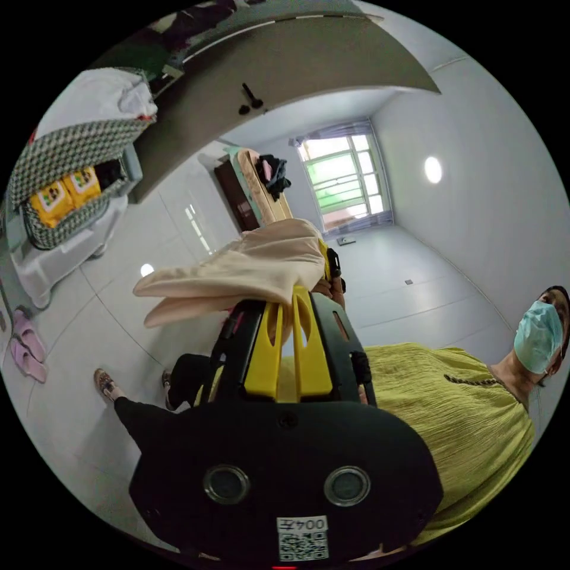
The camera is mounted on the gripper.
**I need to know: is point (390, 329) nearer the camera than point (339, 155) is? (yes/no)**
yes

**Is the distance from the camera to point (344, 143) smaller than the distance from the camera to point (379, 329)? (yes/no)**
no

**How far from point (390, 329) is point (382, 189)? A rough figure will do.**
16 feet

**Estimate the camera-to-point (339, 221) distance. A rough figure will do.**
18 feet

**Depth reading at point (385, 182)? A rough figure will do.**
14 feet

